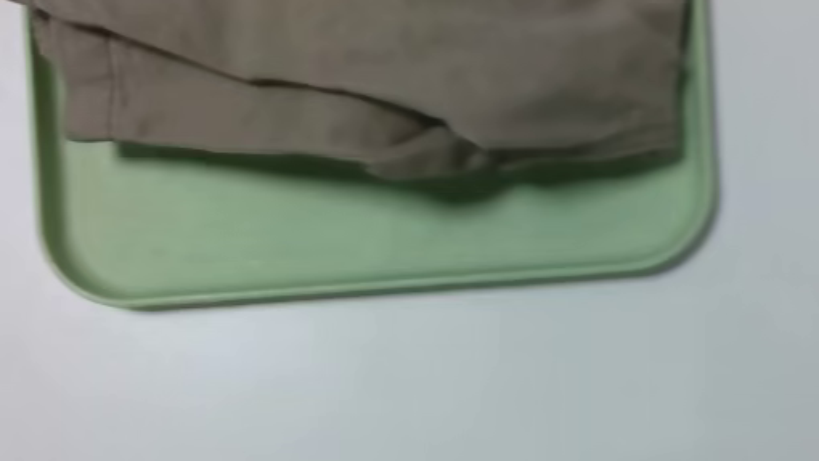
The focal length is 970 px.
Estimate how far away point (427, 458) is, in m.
0.389
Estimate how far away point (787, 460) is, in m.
0.386
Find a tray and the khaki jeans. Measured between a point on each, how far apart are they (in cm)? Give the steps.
Tray: at (368, 249), depth ≈ 38.8 cm
Khaki jeans: at (368, 50), depth ≈ 36.2 cm
Difference in the image plane ≈ 7.1 cm
Depth difference = 38.8 - 36.2 = 2.6 cm
Straight-line distance = √(difference in the image plane² + depth difference²) = √(7.1² + 2.6²) = 7.6 cm
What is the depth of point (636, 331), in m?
0.387
